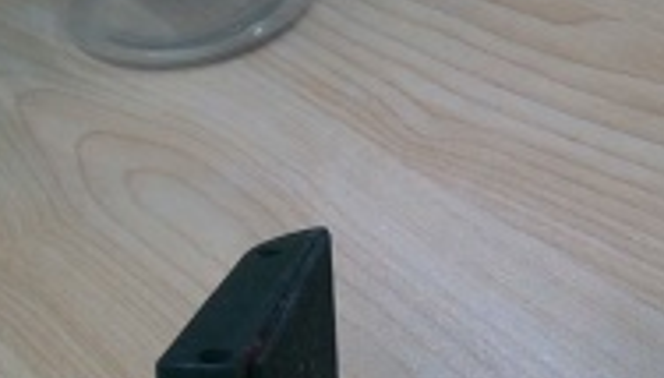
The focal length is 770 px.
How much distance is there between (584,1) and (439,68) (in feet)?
0.176

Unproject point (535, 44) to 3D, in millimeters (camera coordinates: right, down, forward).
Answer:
(58, -41, 215)

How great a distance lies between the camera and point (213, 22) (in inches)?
8.79

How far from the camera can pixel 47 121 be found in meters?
0.220

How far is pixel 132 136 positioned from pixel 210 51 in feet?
0.115

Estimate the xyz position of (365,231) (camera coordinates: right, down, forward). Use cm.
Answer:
(0.8, 1.0, 17.4)

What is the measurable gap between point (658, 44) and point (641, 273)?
84 mm

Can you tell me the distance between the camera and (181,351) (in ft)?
0.243

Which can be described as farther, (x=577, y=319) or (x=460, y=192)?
(x=460, y=192)

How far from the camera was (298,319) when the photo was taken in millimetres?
85

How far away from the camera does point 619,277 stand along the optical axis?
0.503 ft

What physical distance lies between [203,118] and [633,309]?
4.76 inches

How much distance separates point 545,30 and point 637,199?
0.071 m

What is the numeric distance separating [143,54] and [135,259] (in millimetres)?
72

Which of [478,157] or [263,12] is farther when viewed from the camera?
[263,12]

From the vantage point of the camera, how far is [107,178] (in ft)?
0.654

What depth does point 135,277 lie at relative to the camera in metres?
0.175

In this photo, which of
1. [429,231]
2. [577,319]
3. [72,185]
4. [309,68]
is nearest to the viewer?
[577,319]

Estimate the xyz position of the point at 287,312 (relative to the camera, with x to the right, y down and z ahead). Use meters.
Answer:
(-0.004, 0.013, 0.082)

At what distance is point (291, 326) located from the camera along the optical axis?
82 mm

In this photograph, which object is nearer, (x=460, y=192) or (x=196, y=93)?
(x=460, y=192)

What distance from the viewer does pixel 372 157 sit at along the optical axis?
0.191 meters

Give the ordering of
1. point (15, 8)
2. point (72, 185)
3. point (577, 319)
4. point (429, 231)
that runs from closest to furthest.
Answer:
point (577, 319), point (429, 231), point (72, 185), point (15, 8)
